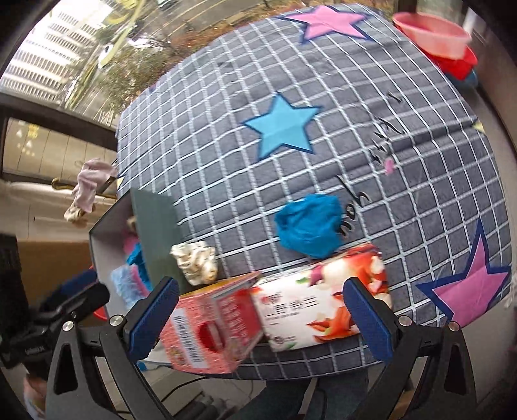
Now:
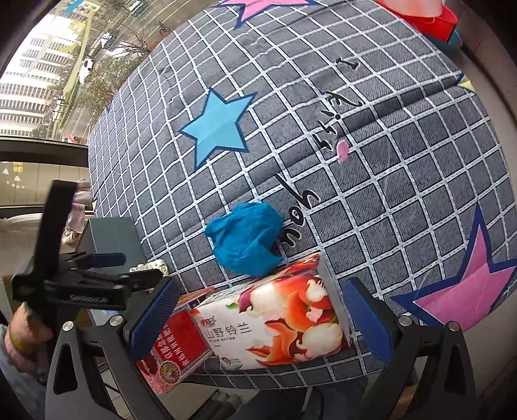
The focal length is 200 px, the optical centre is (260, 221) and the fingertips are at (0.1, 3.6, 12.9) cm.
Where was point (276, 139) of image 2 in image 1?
[339, 148]
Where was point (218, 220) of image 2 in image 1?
[295, 204]
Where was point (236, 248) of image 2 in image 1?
[310, 229]
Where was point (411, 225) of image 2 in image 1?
[432, 228]
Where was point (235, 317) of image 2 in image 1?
[303, 291]
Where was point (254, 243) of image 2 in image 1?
[327, 226]
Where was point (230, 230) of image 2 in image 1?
[307, 213]
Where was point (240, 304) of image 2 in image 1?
[311, 278]
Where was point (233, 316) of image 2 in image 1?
[302, 291]
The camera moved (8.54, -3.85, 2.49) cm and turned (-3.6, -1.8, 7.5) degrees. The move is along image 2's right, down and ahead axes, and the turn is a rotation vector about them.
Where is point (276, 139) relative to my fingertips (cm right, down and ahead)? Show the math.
Same point in image 1: (339, 148)
Lens distortion: too large to triangulate
Depth by eye ≈ 21.8 cm
Right of the camera ≈ 1.9 cm
Down from the camera ≈ -9.5 cm
Offset = (right, down, depth) - fingertips = (1.9, -9.5, 21.8) - (0.1, 3.6, 12.9) = (1.8, -13.1, 8.9) cm
Between the fingers? no
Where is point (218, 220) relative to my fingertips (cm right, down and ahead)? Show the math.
Same point in image 1: (295, 204)
Lens distortion: small
Corrected for the turn = (295, 204) rotated by (3.6, 1.8, -7.5) degrees = (298, 186)
Shift in x = 298 - 218 = 80 px
Pixels from centre = 298 - 260 = 38 px
Depth = (focal length · move right - pixels from centre · move ahead) / shift = (200 · 8.54 - 38 · 2.49) / 80 = (1708 - 94.62) / 80 = 1613.38 / 80 = 20.2 cm
Right of the camera = (x - centre x) · depth / focal length = (218 - 260) · 20.2 / 200 = -4.2 cm
Down from the camera = (y - centre y) · depth / focal length = (220 - 221) · 20.2 / 200 = -0.1 cm
Offset = (right, down, depth) - fingertips = (-4.2, -0.1, 20.2) - (0.1, 3.6, 12.9) = (-4.3, -3.7, 7.3) cm
Between the fingers? no
